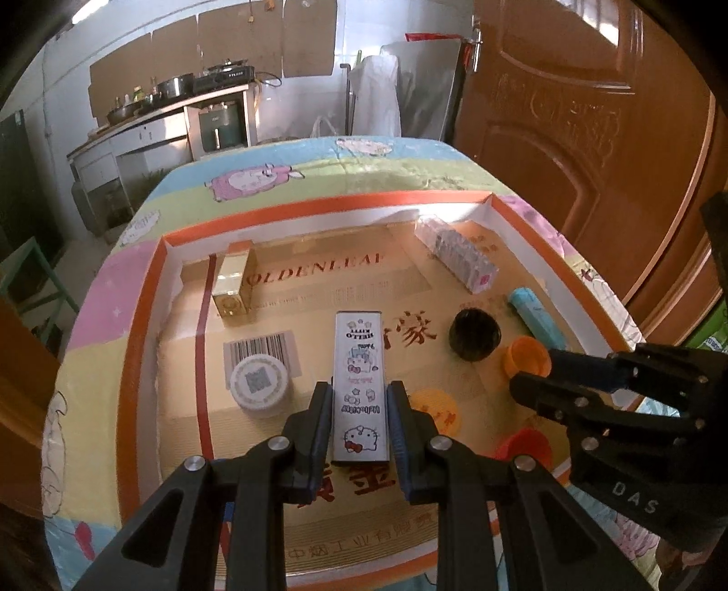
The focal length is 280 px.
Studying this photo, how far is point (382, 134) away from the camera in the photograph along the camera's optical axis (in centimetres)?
111.1

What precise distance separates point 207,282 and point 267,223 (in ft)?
0.21

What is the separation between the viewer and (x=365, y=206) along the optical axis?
0.699 ft

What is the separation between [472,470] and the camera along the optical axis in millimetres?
65

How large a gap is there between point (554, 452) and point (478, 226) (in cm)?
20.6

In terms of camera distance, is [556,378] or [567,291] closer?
[556,378]

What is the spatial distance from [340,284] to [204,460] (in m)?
0.14

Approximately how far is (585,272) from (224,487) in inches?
13.50

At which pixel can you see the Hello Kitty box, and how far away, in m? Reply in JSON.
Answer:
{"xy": [361, 387], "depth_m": 0.126}

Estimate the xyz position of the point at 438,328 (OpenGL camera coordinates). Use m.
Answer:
(0.046, -0.006, -0.163)

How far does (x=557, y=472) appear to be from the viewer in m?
0.11

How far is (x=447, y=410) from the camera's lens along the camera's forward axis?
0.12 m

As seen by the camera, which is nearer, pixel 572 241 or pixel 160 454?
pixel 160 454

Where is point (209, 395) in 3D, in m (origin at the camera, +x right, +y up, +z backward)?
(-0.079, -0.040, -0.126)

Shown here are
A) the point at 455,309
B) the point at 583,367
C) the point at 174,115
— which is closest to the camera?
the point at 583,367

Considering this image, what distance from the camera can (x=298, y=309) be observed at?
16.6 cm

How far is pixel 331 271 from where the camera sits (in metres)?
0.19

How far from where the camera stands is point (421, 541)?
0.09m
